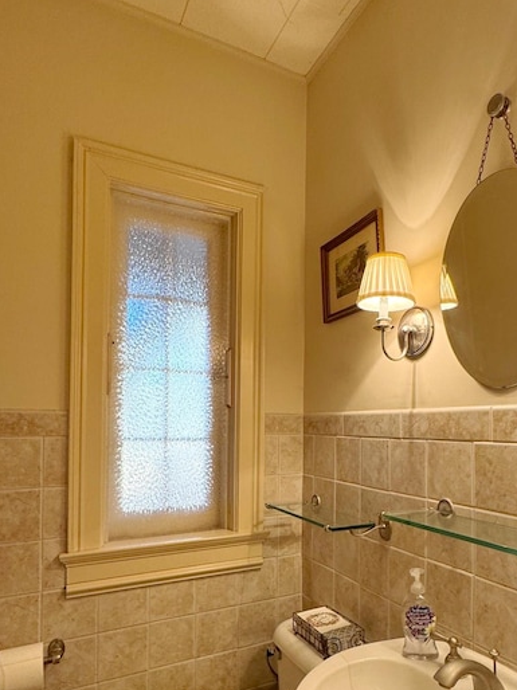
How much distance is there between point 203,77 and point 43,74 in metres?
0.51

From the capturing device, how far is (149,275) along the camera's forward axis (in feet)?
5.45

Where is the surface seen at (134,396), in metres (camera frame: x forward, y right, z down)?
(1.56, -0.40, 0.19)

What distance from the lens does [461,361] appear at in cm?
101

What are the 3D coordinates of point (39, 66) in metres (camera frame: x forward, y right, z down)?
(1.60, -0.62, -0.79)

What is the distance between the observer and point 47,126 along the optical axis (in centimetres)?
157

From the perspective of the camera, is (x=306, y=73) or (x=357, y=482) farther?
(x=306, y=73)

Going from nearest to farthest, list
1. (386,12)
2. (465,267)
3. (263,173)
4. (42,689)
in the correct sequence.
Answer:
(465,267) → (42,689) → (386,12) → (263,173)

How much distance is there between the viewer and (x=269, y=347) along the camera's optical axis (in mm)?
1703

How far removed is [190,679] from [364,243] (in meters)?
1.54

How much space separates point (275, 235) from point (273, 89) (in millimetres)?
547

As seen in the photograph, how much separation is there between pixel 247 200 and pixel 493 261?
1005mm

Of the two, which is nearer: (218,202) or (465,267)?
(465,267)

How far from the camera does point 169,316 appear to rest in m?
1.66

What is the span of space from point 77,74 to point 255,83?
0.61 m

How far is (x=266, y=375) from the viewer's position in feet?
5.50

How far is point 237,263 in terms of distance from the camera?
1715 mm

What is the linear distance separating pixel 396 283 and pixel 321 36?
1.06 metres

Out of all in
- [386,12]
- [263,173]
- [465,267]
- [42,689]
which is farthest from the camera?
[263,173]

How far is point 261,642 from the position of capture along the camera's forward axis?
1475 millimetres

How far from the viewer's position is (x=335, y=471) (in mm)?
1445

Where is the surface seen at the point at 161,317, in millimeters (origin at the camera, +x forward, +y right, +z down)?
(1644, -317, -74)
